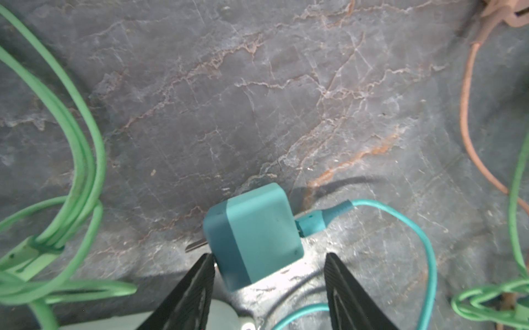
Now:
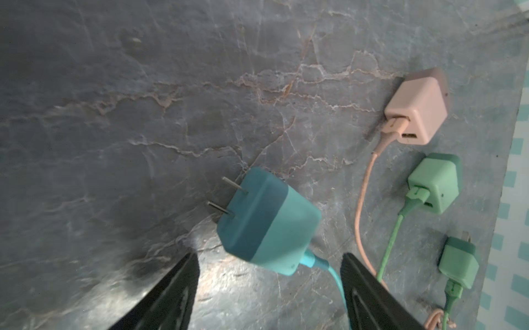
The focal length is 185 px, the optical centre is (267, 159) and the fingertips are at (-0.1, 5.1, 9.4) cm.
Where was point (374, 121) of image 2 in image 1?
[467, 11]
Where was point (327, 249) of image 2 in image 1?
[429, 169]
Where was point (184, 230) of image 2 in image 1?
[283, 151]
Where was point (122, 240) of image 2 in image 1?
[242, 160]
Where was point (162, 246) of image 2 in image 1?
[269, 165]
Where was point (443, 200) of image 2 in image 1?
out of view
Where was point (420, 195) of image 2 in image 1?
out of view
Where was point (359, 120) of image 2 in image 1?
[444, 15]
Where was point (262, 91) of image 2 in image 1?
[326, 16]
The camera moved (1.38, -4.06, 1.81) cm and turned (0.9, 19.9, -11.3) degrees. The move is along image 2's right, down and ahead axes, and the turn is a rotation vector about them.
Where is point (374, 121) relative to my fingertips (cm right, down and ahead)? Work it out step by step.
Match in image 1: (467, 11)
Lens distortion: small, but non-square pixels can throw off triangulation
Depth by eye ≈ 15.7 cm
Right of the camera ≈ 9.1 cm
Down from the camera ≈ -3.0 cm
From the fingertips = (right, down, depth) − fingertips = (9.1, -3.0, 15.7) − (-0.1, 5.1, 9.4) = (9.2, -8.1, 6.3) cm
Would closing now pinch that exact spot? no
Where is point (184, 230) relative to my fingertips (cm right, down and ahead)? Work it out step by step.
Match in image 1: (283, 151)
Lens distortion: small
Corrected for the turn = (283, 151) rotated by (-0.9, -19.9, 11.3) degrees = (219, 151)
Parallax in y = 151 − 230 = -79 px
Pixels from centre = 151 − 159 = -8 px
Depth = (focal length × move down − pixels from centre × move ahead) ÷ parallax = (185 × (-4.06) − (-8) × 1.81) ÷ (-79) = (-751.1 − (-14.48)) ÷ (-79) = -736.62 ÷ (-79) = 9.3 cm
Right of the camera ≈ -4.2 cm
Down from the camera ≈ 3.4 cm
From the fingertips = (right, down, depth) − fingertips = (-4.2, 3.4, 9.3) − (-0.1, 5.1, 9.4) = (-4.1, -1.7, -0.1) cm
Would closing now pinch that exact spot? maybe
